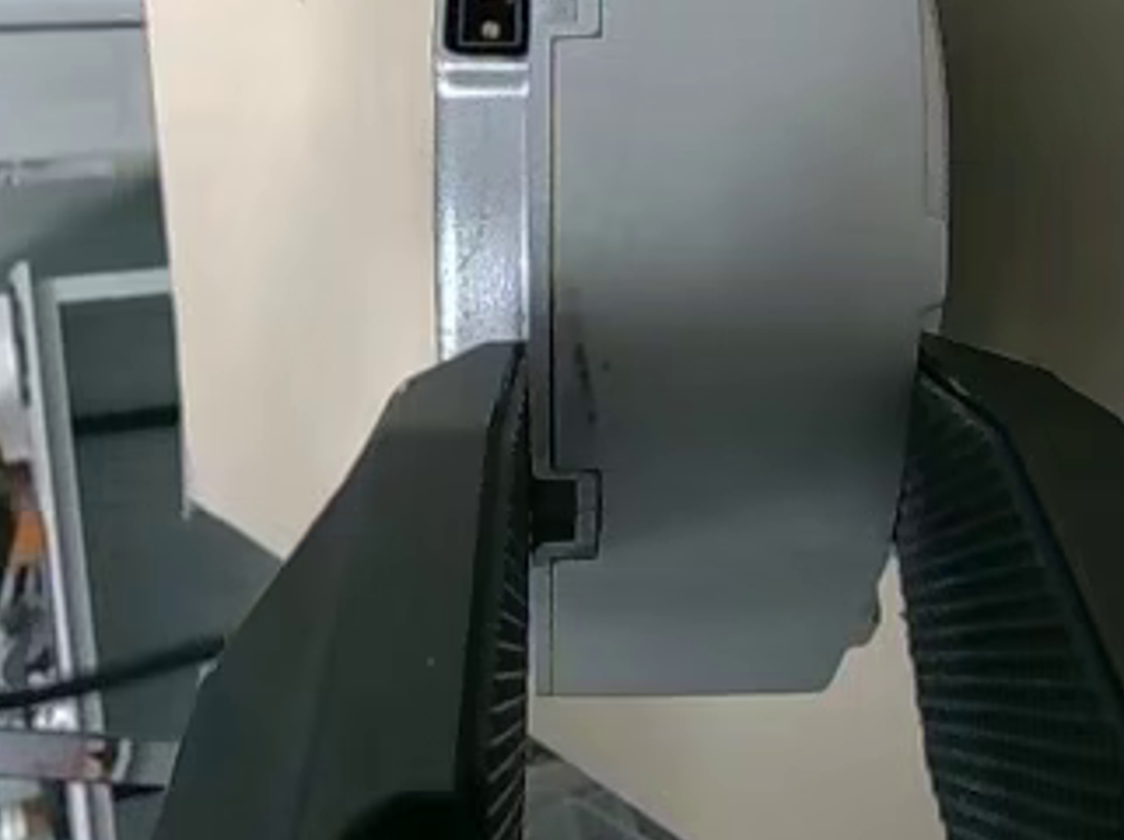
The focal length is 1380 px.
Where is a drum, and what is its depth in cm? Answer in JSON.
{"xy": [719, 92], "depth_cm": 8.7}
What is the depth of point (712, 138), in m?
0.09
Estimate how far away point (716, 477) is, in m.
0.09
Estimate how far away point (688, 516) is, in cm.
9.2
